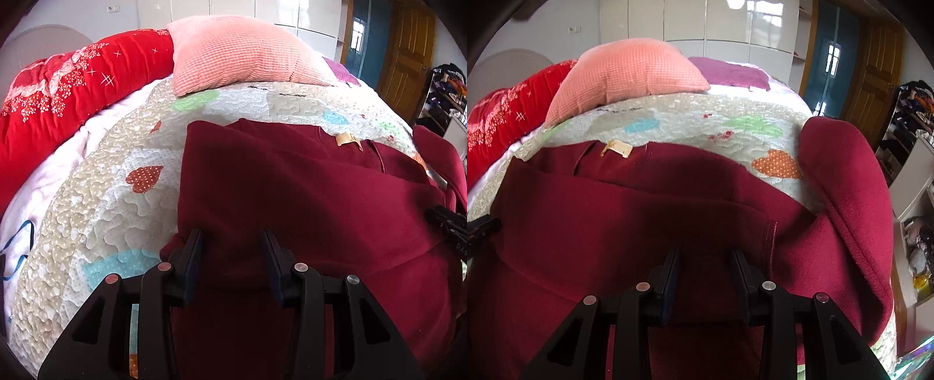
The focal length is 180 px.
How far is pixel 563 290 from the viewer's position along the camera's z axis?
94mm

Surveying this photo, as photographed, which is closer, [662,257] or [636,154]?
[662,257]

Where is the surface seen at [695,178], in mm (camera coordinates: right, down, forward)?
(-5, -26, 163)

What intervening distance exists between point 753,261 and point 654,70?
16.25 inches

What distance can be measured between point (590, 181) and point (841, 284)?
24.4cm

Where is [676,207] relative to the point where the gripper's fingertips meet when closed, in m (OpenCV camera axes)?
(-0.020, -0.036, 0.009)

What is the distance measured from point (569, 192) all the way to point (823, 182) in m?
0.242

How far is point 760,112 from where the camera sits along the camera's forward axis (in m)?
0.298

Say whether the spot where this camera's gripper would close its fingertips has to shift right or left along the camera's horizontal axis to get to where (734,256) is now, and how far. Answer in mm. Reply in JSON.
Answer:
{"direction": "right", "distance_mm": 19}

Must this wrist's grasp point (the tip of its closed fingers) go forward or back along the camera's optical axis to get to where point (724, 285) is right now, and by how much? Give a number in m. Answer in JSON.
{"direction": "back", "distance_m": 0.023}

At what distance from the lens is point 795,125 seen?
0.902 ft

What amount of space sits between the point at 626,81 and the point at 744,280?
1.408 ft

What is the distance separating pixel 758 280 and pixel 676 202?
0.087 metres

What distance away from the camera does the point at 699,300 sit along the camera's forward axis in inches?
3.98

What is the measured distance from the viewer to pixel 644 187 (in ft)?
0.527

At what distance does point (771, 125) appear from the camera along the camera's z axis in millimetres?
262

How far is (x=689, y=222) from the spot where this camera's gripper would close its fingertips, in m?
0.028

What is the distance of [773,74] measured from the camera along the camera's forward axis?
134.0cm

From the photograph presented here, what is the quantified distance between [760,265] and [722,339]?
0.177 ft

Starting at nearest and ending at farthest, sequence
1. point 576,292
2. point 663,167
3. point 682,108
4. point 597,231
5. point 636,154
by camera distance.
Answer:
1. point 576,292
2. point 597,231
3. point 663,167
4. point 636,154
5. point 682,108

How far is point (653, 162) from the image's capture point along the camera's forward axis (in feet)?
0.594

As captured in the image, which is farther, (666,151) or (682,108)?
(682,108)

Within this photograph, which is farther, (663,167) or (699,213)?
(663,167)

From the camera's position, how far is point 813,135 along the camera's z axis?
17.1 centimetres

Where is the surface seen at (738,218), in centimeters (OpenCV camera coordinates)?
(2.6, 0.8, 12.7)

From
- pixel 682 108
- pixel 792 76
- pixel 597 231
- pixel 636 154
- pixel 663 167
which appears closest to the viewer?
pixel 597 231

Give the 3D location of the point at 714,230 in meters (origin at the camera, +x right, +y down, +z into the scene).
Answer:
(0.009, 0.016, 0.124)
